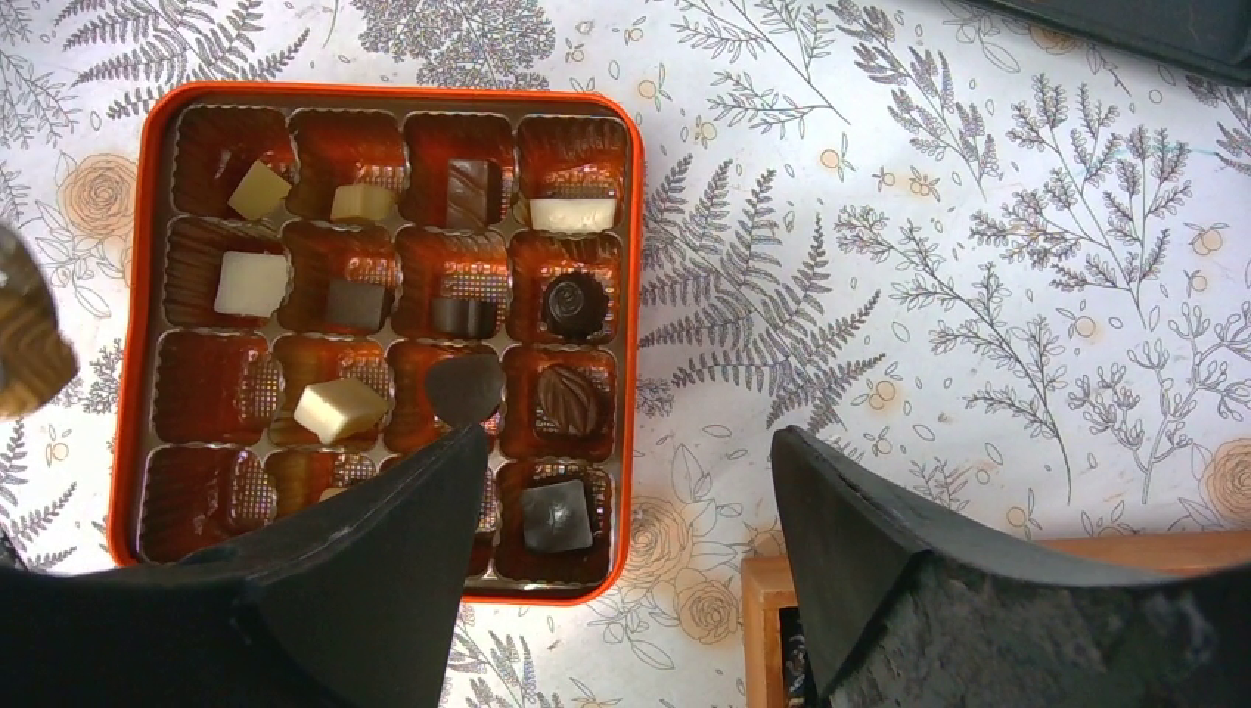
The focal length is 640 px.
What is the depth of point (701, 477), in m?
0.280
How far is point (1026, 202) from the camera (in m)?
0.286
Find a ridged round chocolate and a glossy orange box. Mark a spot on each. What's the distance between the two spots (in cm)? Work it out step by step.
Ridged round chocolate: pixel (567, 391), depth ≈ 26.5 cm
Glossy orange box: pixel (223, 468), depth ≈ 25.7 cm
Difference in the image plane ≈ 14.3 cm
Depth difference = 26.5 - 25.7 = 0.8 cm
Straight-line distance = sqrt(difference in the image plane^2 + depth difference^2) = sqrt(14.3^2 + 0.8^2) = 14.3 cm
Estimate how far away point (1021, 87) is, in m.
0.289
